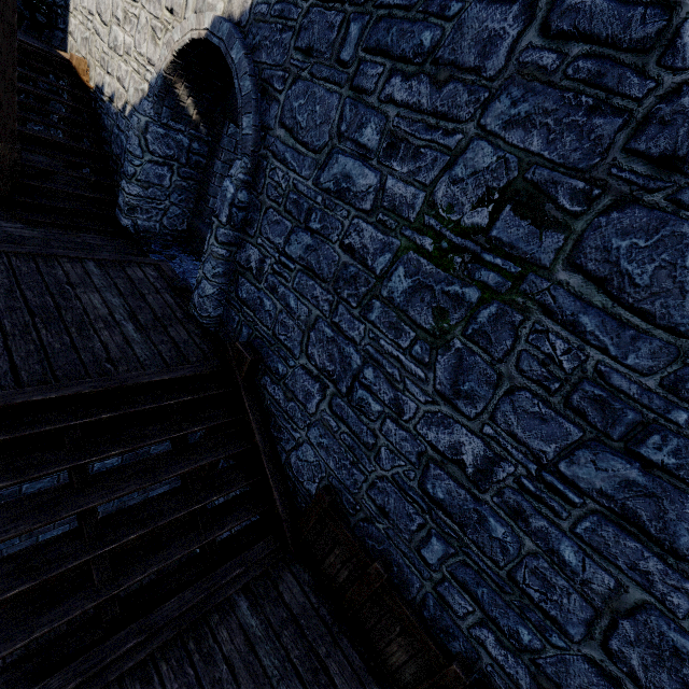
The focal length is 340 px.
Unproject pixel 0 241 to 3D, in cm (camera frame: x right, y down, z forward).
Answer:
(-509, -152, 510)

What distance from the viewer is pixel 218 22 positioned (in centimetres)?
450

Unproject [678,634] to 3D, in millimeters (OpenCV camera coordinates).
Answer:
(2140, 1857, 2205)

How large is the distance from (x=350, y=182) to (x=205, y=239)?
440cm

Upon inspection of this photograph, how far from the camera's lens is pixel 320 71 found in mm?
3629

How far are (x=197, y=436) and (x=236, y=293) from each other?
9.17 ft

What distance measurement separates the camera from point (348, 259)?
362 centimetres

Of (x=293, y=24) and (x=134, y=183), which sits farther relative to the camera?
(x=134, y=183)

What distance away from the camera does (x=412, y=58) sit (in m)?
2.98

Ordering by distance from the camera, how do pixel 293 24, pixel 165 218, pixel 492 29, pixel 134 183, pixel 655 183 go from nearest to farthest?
pixel 655 183 < pixel 492 29 < pixel 293 24 < pixel 134 183 < pixel 165 218

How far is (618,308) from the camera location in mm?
2248

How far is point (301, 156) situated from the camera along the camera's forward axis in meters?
3.90

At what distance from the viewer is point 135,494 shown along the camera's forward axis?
591 centimetres

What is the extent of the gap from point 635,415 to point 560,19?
2.67m

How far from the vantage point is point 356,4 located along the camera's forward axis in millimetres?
3279

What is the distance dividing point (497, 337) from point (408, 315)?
82cm

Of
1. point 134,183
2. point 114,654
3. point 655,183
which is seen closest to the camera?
point 655,183

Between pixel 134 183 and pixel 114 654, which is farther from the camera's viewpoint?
pixel 134 183

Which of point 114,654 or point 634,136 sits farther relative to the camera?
point 114,654

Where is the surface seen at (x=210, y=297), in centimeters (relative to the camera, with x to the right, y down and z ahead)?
(-196, -68, 503)

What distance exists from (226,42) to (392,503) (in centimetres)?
593

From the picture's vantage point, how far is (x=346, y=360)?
12.3ft

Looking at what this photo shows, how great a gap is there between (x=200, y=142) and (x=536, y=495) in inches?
306
